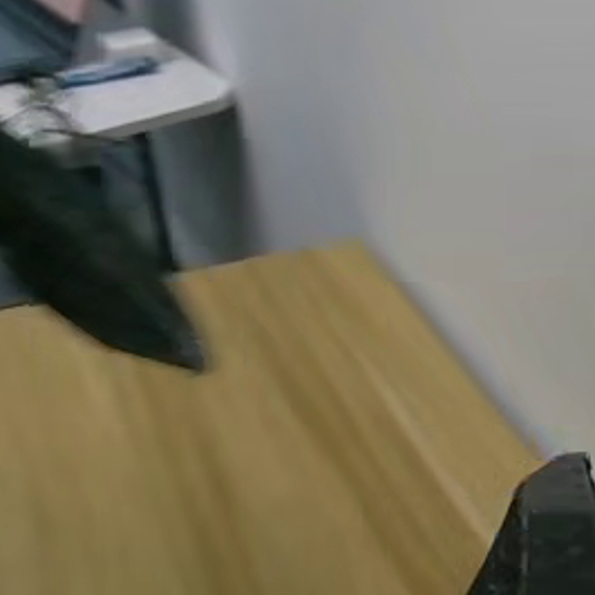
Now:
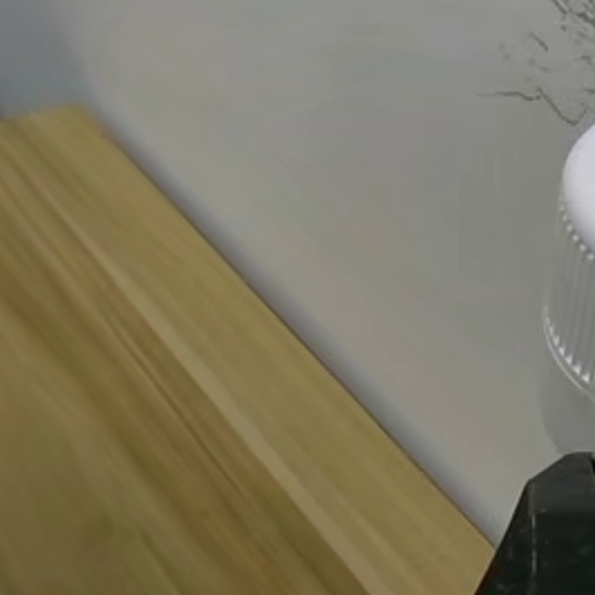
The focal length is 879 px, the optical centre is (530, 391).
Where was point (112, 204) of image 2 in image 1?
[381, 329]
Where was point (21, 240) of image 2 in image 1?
[306, 355]
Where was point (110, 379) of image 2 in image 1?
[377, 487]
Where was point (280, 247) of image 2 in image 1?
[533, 382]
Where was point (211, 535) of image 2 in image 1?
out of view
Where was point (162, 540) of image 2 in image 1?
out of view
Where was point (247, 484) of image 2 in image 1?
out of view
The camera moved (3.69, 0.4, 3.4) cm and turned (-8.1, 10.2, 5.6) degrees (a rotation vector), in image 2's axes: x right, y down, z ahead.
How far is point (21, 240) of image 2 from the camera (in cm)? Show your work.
Match in image 1: (306, 355)
Lens distortion: too large to triangulate
Depth ~ 46.1 cm
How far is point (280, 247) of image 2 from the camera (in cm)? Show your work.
Match in image 1: (533, 382)
Lens distortion: small
Corrected for the turn = (533, 382) rotated by (8.1, -10.2, -5.6) degrees = (367, 263)
Shift in x = 367 - 280 = 87 px
Pixels from centre = 367 - 530 = -163 px
Depth = (focal length * move right - pixels from centre * move ahead) / shift = (879 * 3.69 - (-163) * 3.4) / 87 = (3243.51 - (-554.2)) / 87 = 3797.71 / 87 = 43.7 cm
